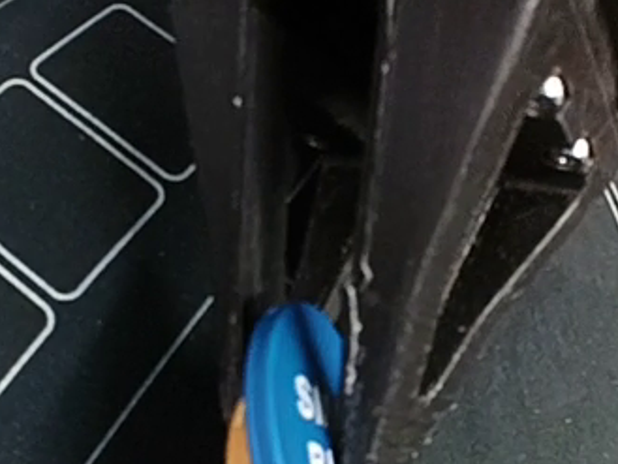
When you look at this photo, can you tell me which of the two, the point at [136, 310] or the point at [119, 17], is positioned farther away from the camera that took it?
the point at [119, 17]

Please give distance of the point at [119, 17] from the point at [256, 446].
about 11.5 centimetres

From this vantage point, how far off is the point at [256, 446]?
about 7.5 centimetres

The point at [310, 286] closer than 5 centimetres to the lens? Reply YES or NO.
NO

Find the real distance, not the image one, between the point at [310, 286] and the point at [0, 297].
about 5.8 centimetres

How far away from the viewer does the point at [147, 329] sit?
about 11.5 centimetres

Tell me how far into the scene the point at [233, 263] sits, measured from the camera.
about 9.6 centimetres

